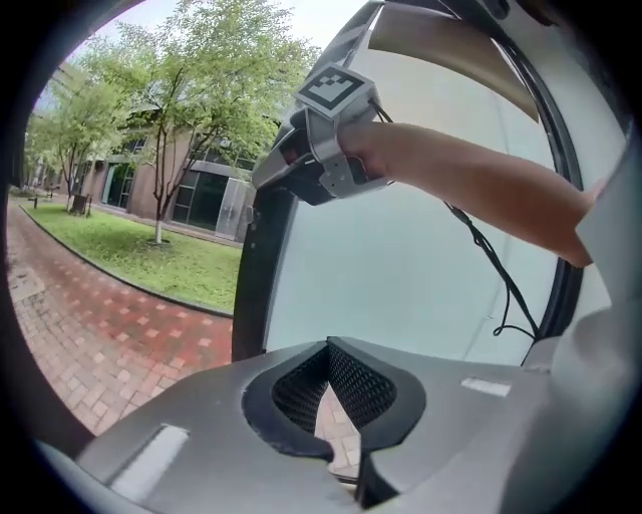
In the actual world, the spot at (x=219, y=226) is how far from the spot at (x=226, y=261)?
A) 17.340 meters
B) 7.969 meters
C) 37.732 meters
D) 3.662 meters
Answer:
D) 3.662 meters
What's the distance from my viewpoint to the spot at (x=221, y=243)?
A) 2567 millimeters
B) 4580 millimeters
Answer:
B) 4580 millimeters
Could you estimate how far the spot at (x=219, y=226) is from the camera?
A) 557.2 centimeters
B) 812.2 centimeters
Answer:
A) 557.2 centimeters
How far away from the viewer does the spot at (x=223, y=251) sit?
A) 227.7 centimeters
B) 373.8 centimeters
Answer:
B) 373.8 centimeters
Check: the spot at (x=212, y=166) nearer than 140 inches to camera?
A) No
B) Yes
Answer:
A) No
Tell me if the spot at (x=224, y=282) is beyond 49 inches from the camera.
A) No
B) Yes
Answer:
B) Yes
